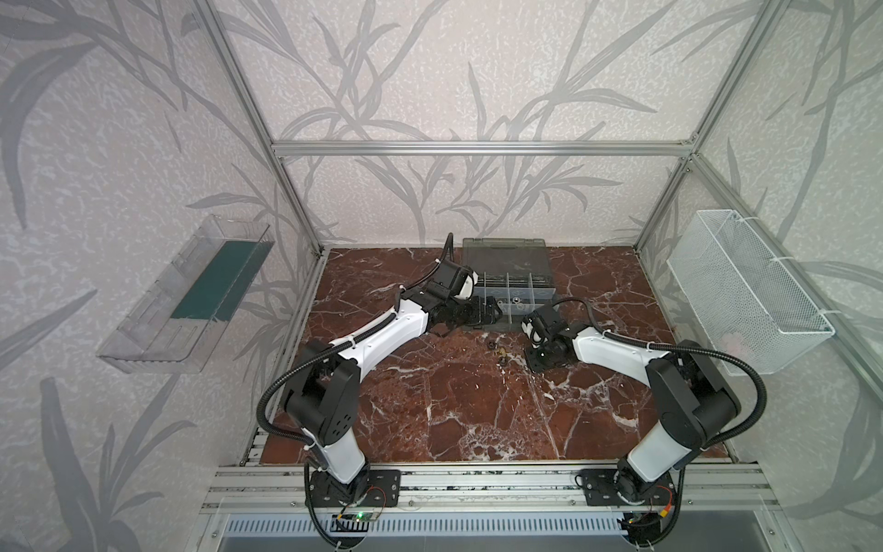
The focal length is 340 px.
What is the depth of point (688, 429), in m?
0.465
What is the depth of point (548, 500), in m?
0.743
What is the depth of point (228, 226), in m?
0.794
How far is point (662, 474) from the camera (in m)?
0.623
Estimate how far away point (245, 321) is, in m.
0.886
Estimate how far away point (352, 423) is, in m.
0.511
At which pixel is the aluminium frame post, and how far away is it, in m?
(661, 205), 1.114 m
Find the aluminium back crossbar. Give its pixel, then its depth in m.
(493, 148), 0.990 m
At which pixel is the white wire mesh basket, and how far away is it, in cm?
(767, 329), 61.4 cm
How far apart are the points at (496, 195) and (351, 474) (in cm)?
86.8
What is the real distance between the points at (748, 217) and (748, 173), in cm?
12.0
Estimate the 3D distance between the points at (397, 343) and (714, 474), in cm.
80.2
